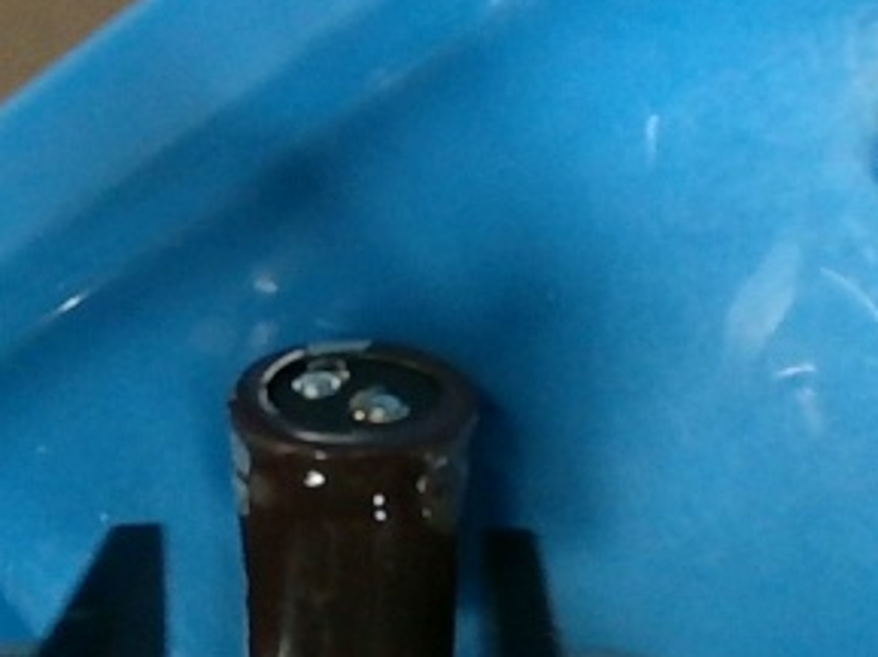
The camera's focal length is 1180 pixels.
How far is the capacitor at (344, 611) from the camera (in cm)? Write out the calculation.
True size ≈ 2.5 cm
Opposite edges: (247, 611), (454, 611)
Apparent size = 454 - 247 = 207 px
Distance = focal length * true size / apparent size = 1180 * 2.5 / 207 = 14.3 cm
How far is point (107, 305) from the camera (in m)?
0.157
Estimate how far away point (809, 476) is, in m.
0.152
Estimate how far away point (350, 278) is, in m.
0.152
